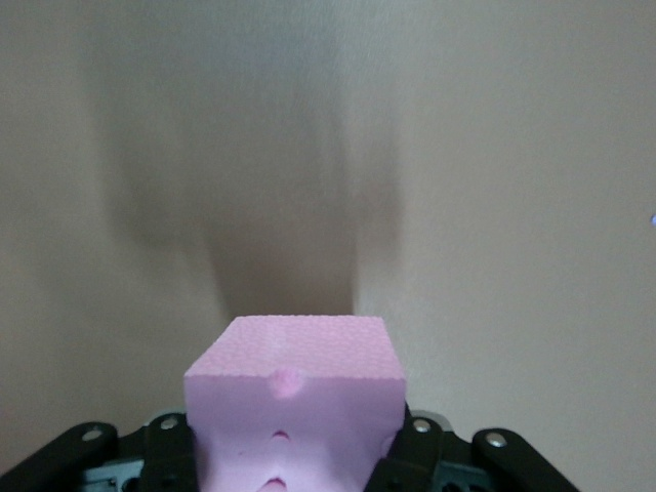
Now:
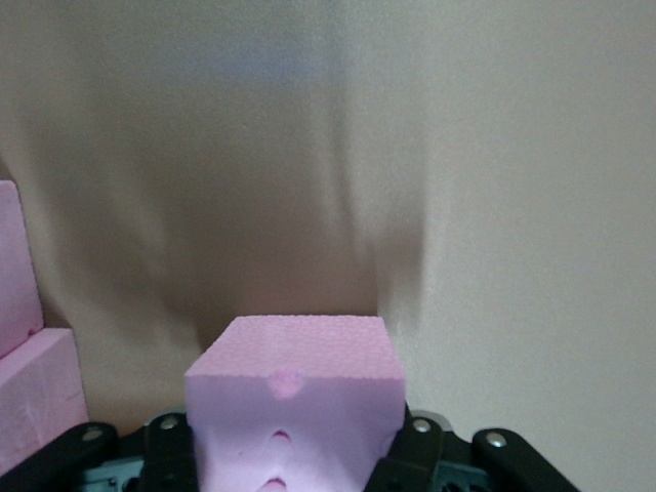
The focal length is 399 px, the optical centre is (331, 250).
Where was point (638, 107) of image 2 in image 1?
hidden
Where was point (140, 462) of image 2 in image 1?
on the gripper
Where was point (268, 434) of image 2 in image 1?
moved
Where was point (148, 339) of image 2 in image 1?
out of view
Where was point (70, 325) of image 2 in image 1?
out of view
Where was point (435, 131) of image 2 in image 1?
hidden
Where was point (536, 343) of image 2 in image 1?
out of view
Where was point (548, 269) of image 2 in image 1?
out of view
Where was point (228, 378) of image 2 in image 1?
moved
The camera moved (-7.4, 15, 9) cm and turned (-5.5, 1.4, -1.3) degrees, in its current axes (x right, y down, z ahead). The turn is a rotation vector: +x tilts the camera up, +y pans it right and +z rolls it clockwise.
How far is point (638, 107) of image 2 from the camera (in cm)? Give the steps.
In image 1: hidden, so can't triangulate
Depth by eye ≈ 14.6 cm
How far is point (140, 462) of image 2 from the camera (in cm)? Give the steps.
In image 1: it moves with the camera, so can't triangulate
Depth by eye ≈ 9.6 cm
